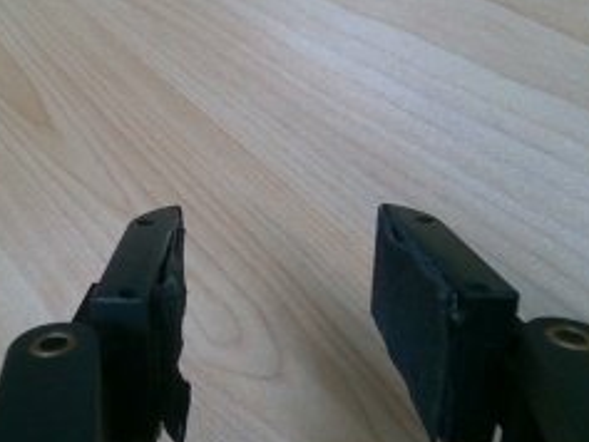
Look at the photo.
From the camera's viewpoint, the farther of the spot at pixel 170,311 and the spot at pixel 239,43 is the spot at pixel 239,43.
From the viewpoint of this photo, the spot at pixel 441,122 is 15 cm away.
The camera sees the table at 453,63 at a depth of 15 cm.
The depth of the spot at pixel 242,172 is 16 cm.
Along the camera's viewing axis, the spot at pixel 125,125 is 17 cm out.
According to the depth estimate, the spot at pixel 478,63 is 15 cm from the camera.
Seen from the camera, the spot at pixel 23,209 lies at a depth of 17 cm.
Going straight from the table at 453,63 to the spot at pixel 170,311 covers 11 cm.
